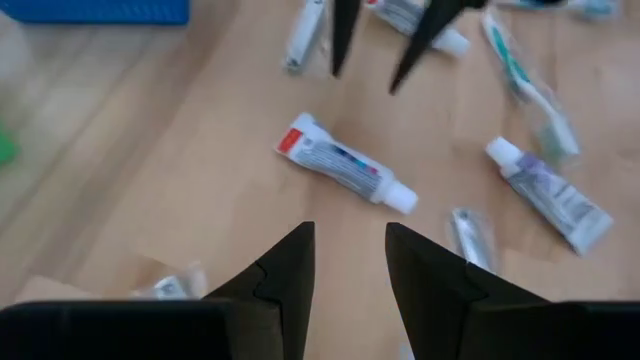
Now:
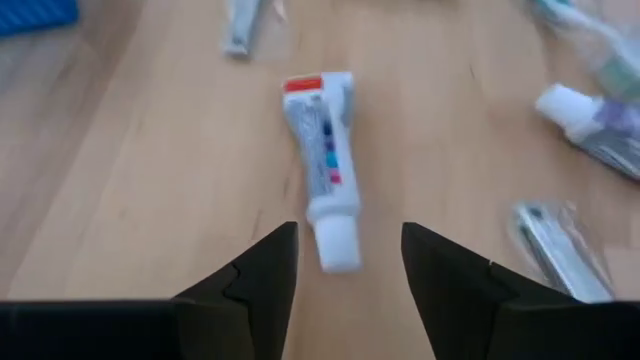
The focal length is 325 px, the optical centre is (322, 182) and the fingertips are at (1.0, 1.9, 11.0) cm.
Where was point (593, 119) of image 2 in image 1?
[515, 164]
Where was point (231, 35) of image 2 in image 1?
[288, 56]
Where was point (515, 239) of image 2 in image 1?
[447, 230]
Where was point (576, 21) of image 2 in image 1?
[530, 95]
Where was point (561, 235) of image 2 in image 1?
[477, 231]
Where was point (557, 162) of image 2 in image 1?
[490, 190]
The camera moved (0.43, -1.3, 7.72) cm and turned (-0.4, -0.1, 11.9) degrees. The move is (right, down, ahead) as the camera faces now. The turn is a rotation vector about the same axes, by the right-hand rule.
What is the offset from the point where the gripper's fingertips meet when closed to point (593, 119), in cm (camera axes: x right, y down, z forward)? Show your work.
Same point in image 1: (515, 164)
Lens distortion: small
With the camera's turn undone = (515, 164) rotated by (0.4, 0.1, -11.9) degrees = (508, 122)
Shift in x = 508 - 593 = -85 px
Pixels from centre = 508 - 322 = 186 px
Depth = (focal length * move right - pixels from centre * move ahead) / shift = (325 * 0.43 - 186 * 7.72) / (-85) = (139.75 - 1435.92) / (-85) = -1296.17 / (-85) = 15.2 cm
Right of the camera = (x - centre x) * depth / focal length = (593 - 322) * 15.2 / 325 = 12.7 cm
Down from the camera = (y - centre y) * depth / focal length = (119 - 182) * 15.2 / 325 = -2.9 cm
From the fingertips = (right, down, depth) - fingertips = (12.7, -2.9, 15.2) - (1.0, 1.9, 11.0) = (11.7, -4.8, 4.2) cm
Between the fingers? no
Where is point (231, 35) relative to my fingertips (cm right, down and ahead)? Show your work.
Same point in image 1: (288, 56)
Lens distortion: small
With the camera's turn undone = (288, 56) rotated by (0.4, 0.1, -11.9) degrees = (263, 63)
Shift in x = 263 - 231 = 32 px
Pixels from centre = 263 - 322 = -59 px
Depth = (focal length * move right - pixels from centre * move ahead) / shift = (325 * 0.43 - (-59) * 7.72) / 32 = (139.75 - (-455.48)) / 32 = 595.23 / 32 = 18.6 cm
Right of the camera = (x - centre x) * depth / focal length = (231 - 322) * 18.6 / 325 = -5.2 cm
Down from the camera = (y - centre y) * depth / focal length = (35 - 182) * 18.6 / 325 = -8.4 cm
From the fingertips = (right, down, depth) - fingertips = (-5.2, -8.4, 18.6) - (1.0, 1.9, 11.0) = (-6.2, -10.3, 7.6) cm
Between the fingers? no
